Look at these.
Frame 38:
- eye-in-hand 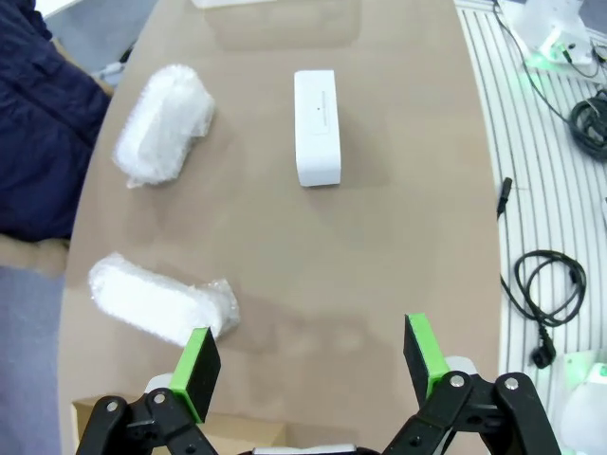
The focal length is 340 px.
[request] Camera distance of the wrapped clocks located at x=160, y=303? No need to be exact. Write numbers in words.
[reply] thirty-two centimetres
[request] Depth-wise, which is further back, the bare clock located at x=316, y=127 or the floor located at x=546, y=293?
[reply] the floor
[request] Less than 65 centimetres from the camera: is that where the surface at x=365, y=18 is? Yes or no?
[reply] yes
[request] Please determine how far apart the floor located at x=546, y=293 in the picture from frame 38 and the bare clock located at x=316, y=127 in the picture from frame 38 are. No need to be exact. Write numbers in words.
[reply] forty-five centimetres
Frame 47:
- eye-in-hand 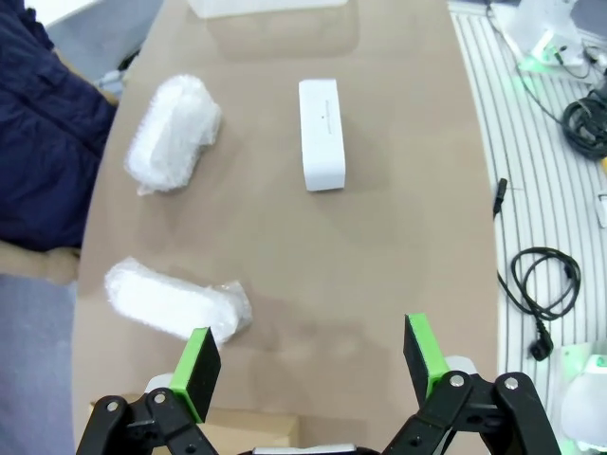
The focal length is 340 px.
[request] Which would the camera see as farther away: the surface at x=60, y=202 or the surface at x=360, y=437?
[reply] the surface at x=60, y=202
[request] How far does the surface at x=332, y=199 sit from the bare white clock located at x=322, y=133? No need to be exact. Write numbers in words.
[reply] nine centimetres
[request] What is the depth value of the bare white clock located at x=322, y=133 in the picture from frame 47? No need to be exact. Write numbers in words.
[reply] thirty-eight centimetres
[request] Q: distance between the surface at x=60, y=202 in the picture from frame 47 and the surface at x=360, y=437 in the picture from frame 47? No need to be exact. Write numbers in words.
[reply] sixty-four centimetres
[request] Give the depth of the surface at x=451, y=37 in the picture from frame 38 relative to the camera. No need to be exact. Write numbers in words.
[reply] forty-six centimetres
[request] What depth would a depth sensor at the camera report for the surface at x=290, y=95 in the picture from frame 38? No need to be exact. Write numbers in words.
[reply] forty-six centimetres
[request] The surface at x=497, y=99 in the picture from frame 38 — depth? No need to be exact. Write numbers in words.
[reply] fifty-seven centimetres
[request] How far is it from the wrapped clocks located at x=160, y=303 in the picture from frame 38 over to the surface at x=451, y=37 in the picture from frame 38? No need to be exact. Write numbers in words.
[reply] fifty-six centimetres
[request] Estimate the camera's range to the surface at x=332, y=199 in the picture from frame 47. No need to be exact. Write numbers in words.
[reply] forty-four centimetres
